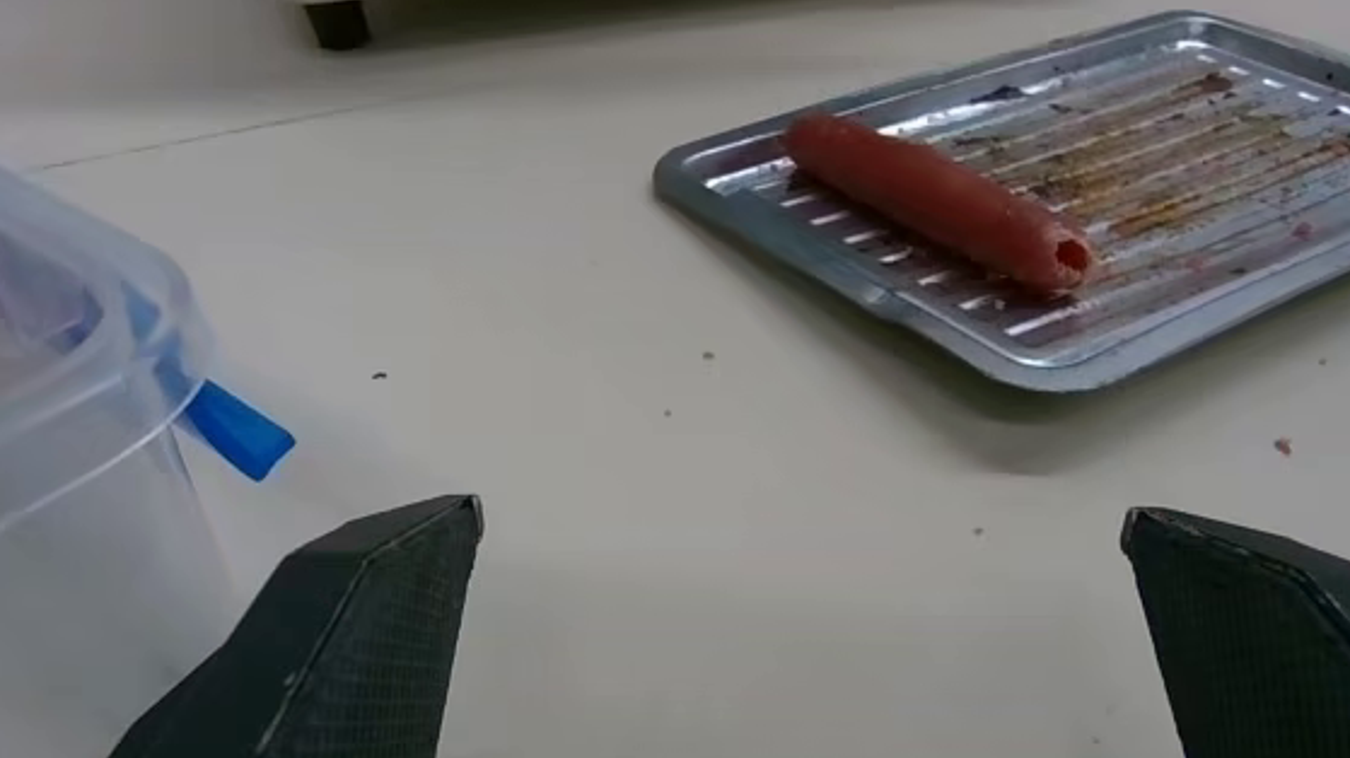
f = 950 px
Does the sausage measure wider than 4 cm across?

nope

